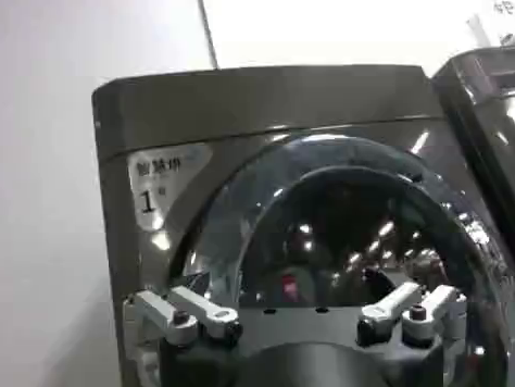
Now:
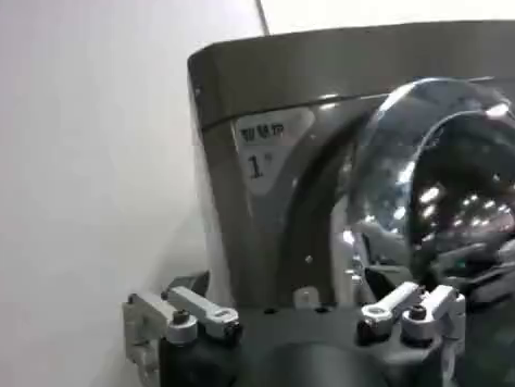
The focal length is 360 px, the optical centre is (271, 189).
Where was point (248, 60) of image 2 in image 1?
[150, 96]
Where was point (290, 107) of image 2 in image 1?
[190, 142]
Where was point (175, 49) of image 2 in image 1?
hidden
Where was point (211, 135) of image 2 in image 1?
[106, 169]
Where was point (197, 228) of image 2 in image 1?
hidden
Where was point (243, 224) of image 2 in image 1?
[131, 260]
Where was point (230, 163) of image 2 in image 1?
[123, 198]
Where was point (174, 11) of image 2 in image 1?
[123, 44]
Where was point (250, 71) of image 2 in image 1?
[151, 106]
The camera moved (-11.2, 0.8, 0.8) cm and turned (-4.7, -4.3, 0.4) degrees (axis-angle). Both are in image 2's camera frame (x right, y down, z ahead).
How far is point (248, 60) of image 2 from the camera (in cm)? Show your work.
In image 1: (150, 96)
Lens distortion: small
Corrected for the turn = (150, 96) rotated by (4.7, 4.3, -0.4) degrees = (176, 67)
Parallax in x = 176 - 248 = -72 px
Pixels from centre = 176 - 271 = -95 px
Depth = (focal length * move right - pixels from centre * move ahead) / parallax = (360 * (-11.2) - (-95) * 0.8) / (-72) = (-4032 - (-76)) / (-72) = -3956 / (-72) = 54.9 cm
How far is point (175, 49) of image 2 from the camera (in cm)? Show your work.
In image 1: hidden, so can't triangulate
Depth by eye ≈ 143.9 cm
